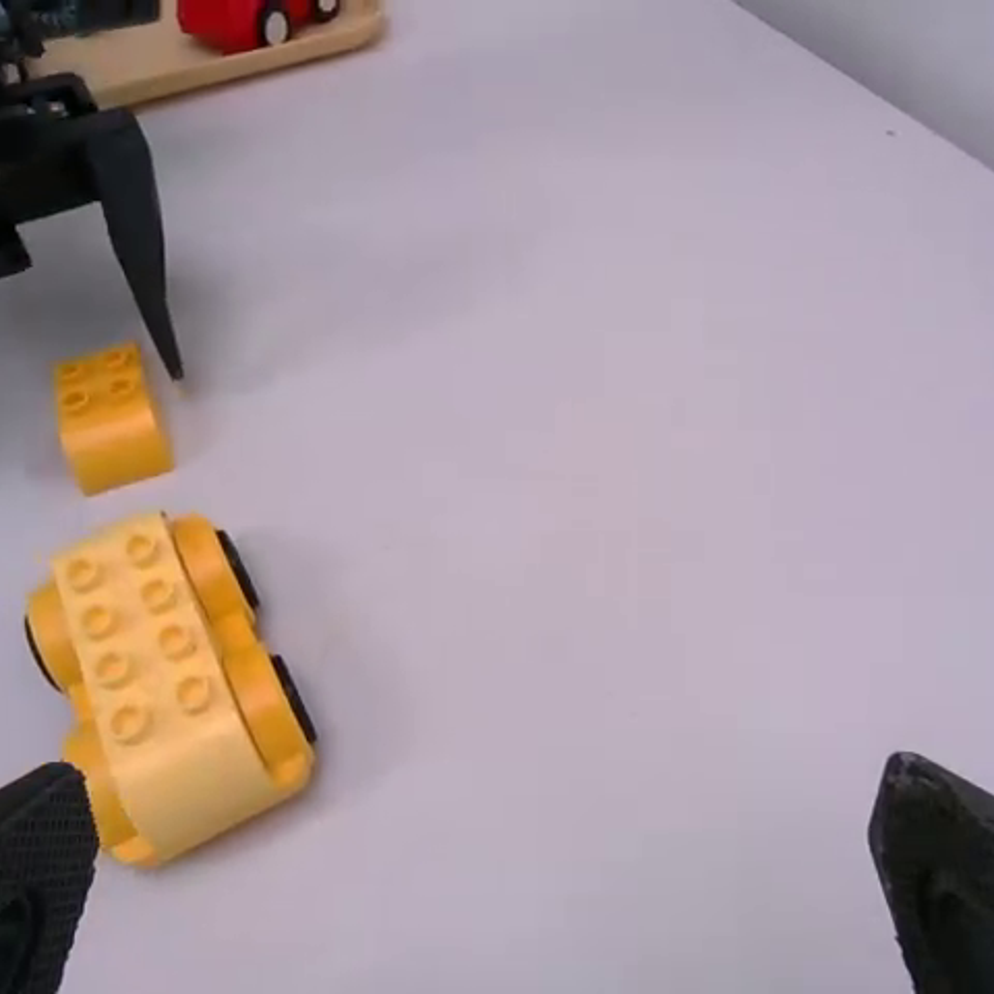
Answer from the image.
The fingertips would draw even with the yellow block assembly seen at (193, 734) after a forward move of 8 cm.
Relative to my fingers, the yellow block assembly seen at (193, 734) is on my left.
